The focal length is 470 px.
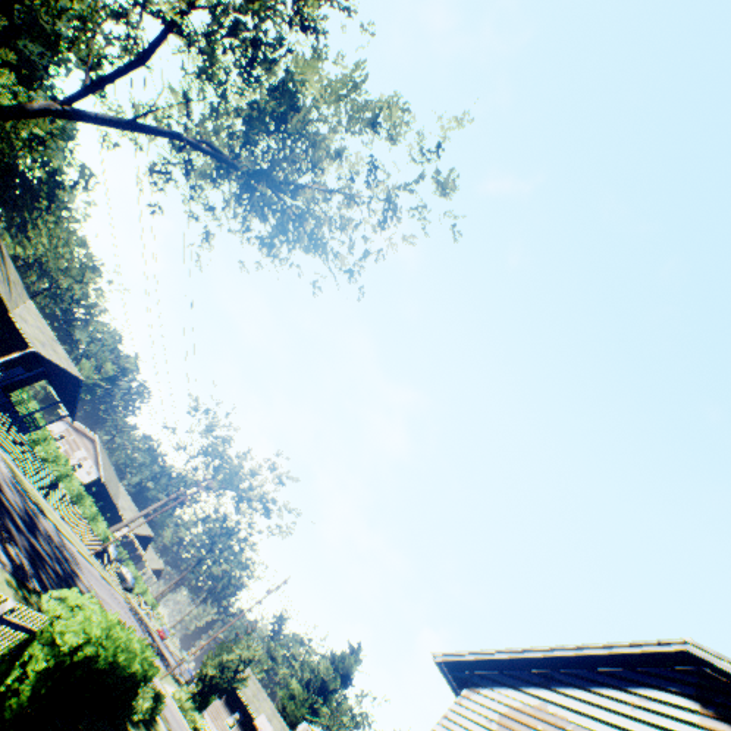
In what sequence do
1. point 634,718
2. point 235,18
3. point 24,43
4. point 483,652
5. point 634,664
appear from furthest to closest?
point 24,43 > point 235,18 > point 483,652 > point 634,664 > point 634,718

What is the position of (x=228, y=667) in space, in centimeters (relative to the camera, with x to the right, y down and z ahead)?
(-1093, 2410, 3499)

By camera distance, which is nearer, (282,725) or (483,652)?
(483,652)

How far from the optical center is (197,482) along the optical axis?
48157 millimetres

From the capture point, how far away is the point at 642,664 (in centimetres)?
967

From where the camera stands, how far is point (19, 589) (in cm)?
1182

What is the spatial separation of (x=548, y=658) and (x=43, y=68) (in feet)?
322

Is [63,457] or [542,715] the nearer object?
[542,715]

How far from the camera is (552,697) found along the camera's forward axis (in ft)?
33.3

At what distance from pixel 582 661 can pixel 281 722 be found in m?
50.1

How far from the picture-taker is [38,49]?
223 ft

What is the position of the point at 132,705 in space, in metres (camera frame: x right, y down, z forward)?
(-7.44, 10.90, 13.90)

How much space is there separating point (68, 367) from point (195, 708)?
2947 cm

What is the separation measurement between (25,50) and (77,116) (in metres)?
66.8

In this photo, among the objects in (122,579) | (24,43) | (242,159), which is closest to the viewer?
(242,159)

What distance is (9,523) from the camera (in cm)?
1615

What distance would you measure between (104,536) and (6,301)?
22.9 m

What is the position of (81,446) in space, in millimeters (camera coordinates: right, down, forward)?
(-37203, 10979, 59905)

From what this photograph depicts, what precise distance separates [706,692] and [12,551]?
1844 cm

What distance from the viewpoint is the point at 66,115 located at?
18.7m

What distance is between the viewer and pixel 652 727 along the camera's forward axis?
8326 mm

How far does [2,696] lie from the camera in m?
6.37

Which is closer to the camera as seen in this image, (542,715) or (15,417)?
(542,715)
